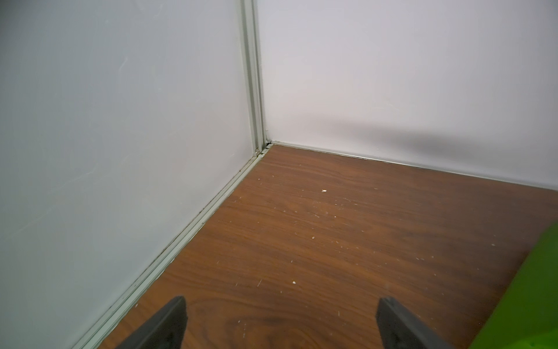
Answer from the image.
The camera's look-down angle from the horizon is 34°.
